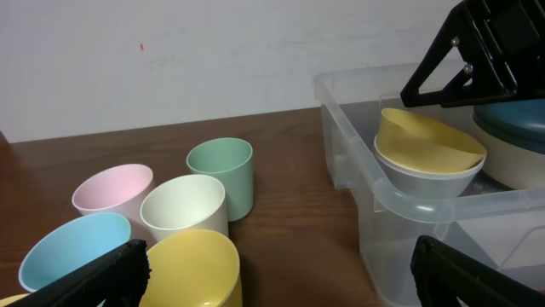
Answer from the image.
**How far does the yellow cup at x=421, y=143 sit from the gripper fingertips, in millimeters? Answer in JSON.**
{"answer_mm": 257}

